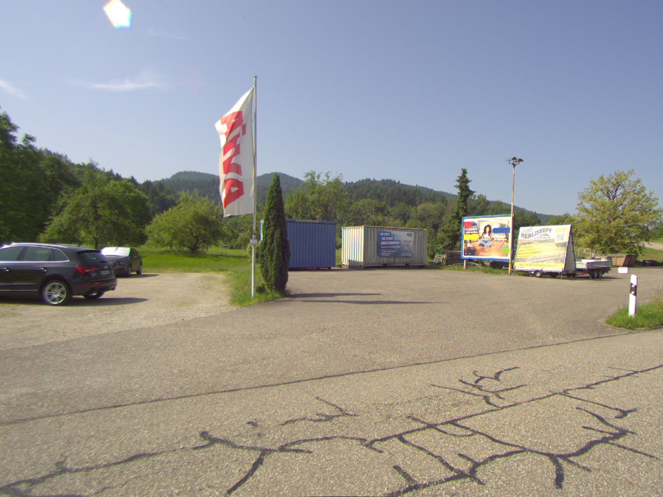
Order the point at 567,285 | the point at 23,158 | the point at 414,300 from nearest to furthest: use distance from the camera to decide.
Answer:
the point at 414,300 < the point at 567,285 < the point at 23,158

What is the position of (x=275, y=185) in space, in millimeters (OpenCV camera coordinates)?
(-1753, -1900, 12826)

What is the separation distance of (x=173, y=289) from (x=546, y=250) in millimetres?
19389

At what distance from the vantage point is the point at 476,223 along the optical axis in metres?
27.3

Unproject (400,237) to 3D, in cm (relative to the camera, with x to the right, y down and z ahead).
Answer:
(487, -76, 2857)

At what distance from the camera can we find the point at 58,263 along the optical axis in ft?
37.1

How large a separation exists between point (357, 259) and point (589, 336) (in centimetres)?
1950

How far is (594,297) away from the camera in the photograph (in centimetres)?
1259

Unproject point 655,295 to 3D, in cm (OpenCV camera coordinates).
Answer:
(886, 123, 1082)

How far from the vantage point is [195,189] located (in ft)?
128

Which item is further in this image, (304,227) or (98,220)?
(98,220)

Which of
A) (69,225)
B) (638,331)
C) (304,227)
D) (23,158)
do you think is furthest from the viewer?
(69,225)

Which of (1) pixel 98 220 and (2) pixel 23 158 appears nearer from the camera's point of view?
(2) pixel 23 158

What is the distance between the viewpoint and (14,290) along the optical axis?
1144cm

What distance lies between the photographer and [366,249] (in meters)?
26.9

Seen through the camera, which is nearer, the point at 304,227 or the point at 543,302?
the point at 543,302

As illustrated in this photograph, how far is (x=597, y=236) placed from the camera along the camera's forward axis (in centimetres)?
4842

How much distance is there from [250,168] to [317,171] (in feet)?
119

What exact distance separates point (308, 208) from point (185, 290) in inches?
1207

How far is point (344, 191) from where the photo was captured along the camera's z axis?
46020mm

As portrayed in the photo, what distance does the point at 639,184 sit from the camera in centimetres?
4529

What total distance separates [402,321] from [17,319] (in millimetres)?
8144

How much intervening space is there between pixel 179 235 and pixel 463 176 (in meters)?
25.6
